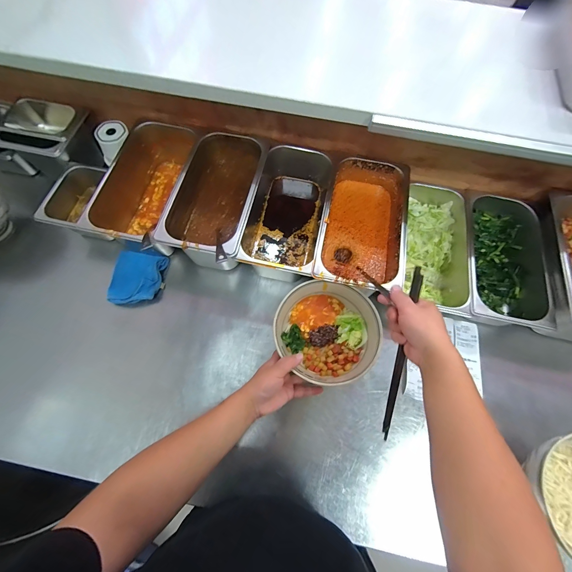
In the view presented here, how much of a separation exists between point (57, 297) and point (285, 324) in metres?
0.70

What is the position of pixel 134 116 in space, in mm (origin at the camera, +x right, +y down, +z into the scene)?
(-367, -411, 683)

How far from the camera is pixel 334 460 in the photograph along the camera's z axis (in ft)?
1.82

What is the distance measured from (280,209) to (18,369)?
0.85 meters

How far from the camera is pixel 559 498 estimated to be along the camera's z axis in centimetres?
48.5

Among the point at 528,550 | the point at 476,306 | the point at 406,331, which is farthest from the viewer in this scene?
the point at 476,306

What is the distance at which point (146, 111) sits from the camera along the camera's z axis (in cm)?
68.8

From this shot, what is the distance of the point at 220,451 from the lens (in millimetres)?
409

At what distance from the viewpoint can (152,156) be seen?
2.375 ft

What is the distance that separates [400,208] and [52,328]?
1.01 m

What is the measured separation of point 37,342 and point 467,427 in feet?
3.45

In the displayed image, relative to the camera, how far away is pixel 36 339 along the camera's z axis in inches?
32.10

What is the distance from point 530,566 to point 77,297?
1035mm

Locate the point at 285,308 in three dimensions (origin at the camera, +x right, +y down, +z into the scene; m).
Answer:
(-0.001, 0.044, 0.553)

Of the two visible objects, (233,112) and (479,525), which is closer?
(479,525)

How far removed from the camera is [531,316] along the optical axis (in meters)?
0.62

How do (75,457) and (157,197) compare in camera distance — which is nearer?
(75,457)

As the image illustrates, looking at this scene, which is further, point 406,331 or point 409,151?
point 409,151

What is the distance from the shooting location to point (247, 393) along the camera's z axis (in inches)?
18.19

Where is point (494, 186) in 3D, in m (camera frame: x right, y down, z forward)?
(0.486, -0.233, 0.659)

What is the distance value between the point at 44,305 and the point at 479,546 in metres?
1.03

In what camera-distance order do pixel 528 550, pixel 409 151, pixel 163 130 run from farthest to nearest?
pixel 163 130 > pixel 409 151 > pixel 528 550

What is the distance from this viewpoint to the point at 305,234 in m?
0.68
